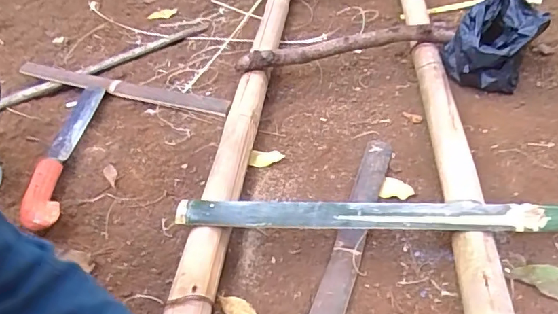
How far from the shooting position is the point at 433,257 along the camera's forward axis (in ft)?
2.136

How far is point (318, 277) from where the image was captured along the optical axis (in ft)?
2.057

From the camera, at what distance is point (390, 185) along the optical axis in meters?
0.742

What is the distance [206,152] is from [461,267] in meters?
0.452

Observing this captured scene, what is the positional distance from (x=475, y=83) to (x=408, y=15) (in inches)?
12.57

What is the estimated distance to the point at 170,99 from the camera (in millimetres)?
966

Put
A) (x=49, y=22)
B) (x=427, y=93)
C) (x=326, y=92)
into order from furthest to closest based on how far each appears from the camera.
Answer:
(x=49, y=22) > (x=326, y=92) > (x=427, y=93)

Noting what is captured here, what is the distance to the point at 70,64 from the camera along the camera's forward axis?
1122 millimetres

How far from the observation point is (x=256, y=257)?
66.7 cm

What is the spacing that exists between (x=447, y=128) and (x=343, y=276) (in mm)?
292

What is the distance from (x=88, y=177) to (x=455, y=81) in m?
0.659

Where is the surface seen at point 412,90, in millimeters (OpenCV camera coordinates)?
(244, -121, 899)

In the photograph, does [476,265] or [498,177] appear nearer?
[476,265]

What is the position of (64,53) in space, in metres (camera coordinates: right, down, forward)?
(-0.511, -0.246, 1.169)

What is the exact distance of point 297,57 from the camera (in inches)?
36.24

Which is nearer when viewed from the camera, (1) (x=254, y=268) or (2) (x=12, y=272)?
(2) (x=12, y=272)

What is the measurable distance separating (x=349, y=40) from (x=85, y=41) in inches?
27.47

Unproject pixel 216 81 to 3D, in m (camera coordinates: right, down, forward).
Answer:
(-0.129, -0.158, 1.024)

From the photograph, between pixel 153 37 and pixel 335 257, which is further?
pixel 153 37

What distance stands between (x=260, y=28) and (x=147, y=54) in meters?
0.276

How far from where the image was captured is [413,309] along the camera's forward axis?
1.967 ft

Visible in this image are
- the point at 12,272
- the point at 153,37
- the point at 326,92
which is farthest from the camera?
the point at 153,37

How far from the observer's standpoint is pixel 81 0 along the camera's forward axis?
4.674 feet
